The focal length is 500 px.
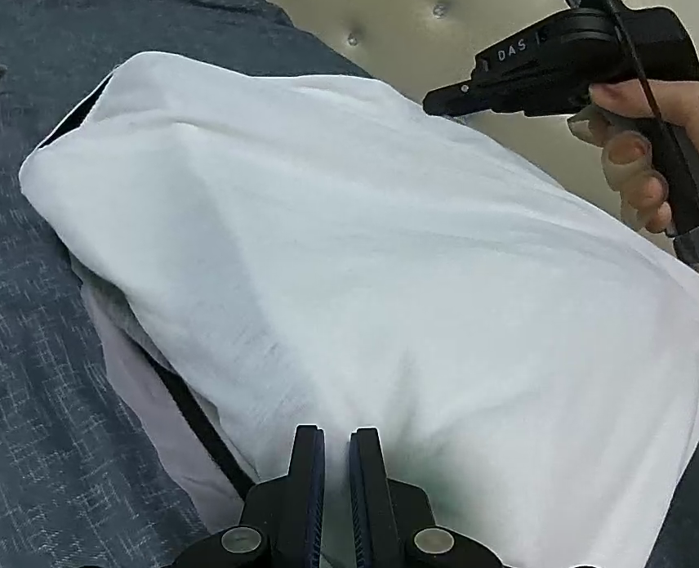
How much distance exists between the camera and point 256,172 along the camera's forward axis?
0.20 metres

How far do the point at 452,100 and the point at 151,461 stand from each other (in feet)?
0.91

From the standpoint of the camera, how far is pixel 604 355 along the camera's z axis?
14.3cm

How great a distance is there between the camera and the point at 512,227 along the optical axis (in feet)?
0.64

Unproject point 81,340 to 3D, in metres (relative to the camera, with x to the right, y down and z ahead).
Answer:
(-0.159, 0.032, 0.267)

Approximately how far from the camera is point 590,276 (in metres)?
0.17

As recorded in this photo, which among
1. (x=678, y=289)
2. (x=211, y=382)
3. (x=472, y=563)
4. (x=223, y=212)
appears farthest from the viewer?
(x=678, y=289)

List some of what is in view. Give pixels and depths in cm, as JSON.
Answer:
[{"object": "white garment", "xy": [374, 257], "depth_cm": 16.0}]

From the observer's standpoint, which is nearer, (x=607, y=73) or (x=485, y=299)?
(x=485, y=299)

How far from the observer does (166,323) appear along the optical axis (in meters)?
0.15

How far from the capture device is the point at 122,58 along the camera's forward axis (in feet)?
1.62

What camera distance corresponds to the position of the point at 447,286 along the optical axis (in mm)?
150

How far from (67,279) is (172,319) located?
19.1 cm

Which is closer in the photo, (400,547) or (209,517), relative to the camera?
(400,547)

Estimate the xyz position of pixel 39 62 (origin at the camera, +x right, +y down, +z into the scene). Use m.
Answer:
(-0.334, -0.246, 0.435)

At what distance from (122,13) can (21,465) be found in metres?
0.59

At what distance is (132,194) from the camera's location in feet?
0.64

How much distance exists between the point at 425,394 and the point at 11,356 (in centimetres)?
24.3
